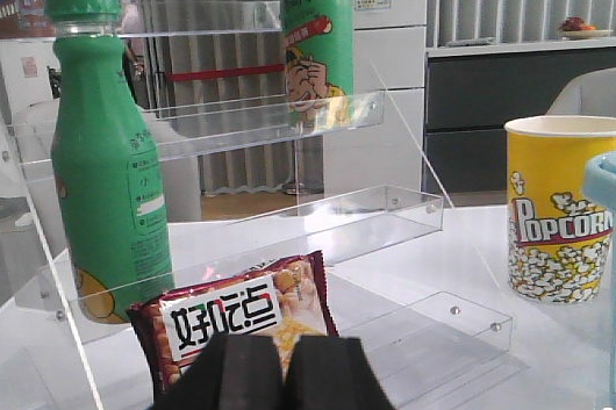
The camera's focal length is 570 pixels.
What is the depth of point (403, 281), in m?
0.67
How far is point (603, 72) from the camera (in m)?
1.54
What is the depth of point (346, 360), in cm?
10.3
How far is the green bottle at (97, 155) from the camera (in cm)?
34.3
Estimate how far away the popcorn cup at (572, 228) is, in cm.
59.5
